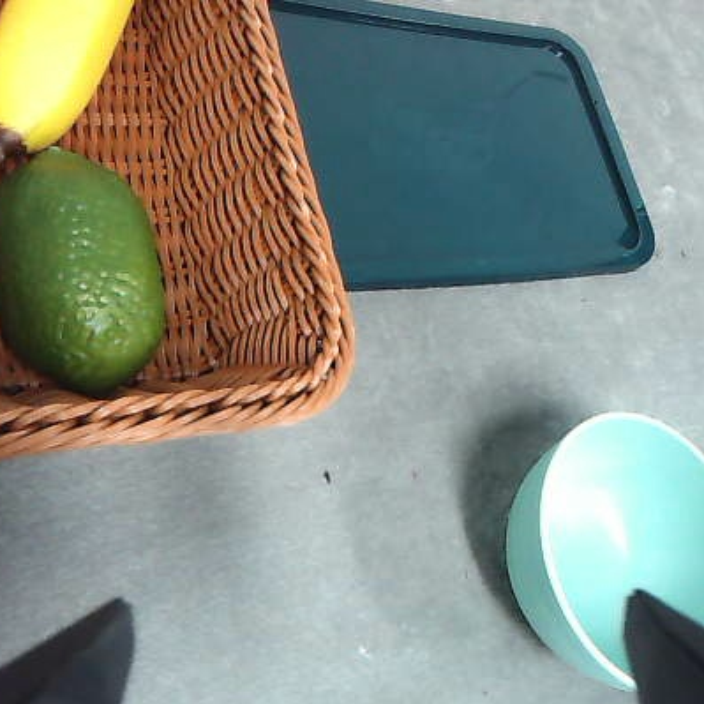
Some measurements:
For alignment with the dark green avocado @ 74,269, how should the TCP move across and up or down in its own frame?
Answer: To center the dark green avocado @ 74,269 on the tool axis, the gripper moves 3.8 inches to the left and 1.1 inches up.
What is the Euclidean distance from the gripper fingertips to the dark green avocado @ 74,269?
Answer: Estimated at 7.0 inches.
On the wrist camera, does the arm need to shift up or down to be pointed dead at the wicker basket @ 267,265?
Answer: Shift up.
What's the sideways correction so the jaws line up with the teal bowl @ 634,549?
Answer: Roughly 5.0 inches to the right for the teal bowl @ 634,549.
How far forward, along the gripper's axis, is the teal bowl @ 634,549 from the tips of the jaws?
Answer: 10.1 inches or so.
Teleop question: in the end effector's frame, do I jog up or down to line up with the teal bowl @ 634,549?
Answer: To aim directly at the teal bowl @ 634,549, the end effector must shift, in its own frame, down.
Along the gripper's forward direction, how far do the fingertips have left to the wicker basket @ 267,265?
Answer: About 8.0 inches.
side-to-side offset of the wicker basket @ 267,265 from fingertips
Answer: My estimate is 1.8 inches to the left.
